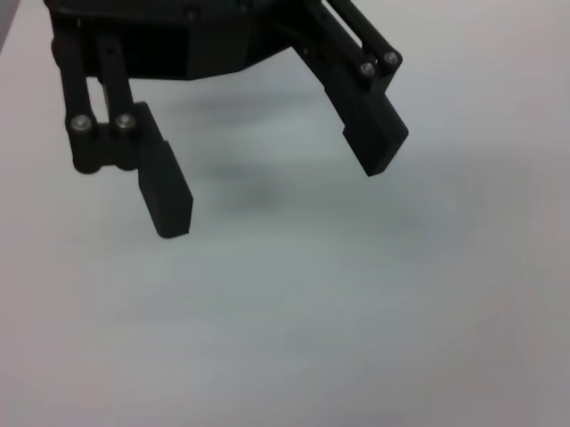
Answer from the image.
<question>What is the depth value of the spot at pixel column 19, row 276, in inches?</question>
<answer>9.6 inches</answer>
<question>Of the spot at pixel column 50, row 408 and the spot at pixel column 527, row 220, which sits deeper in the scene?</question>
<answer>the spot at pixel column 527, row 220</answer>
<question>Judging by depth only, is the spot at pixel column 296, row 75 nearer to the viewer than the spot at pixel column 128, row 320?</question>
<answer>no</answer>
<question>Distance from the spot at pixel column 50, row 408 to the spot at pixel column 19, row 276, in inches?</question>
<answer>2.6 inches</answer>
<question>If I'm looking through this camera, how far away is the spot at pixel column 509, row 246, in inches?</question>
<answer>9.5 inches</answer>
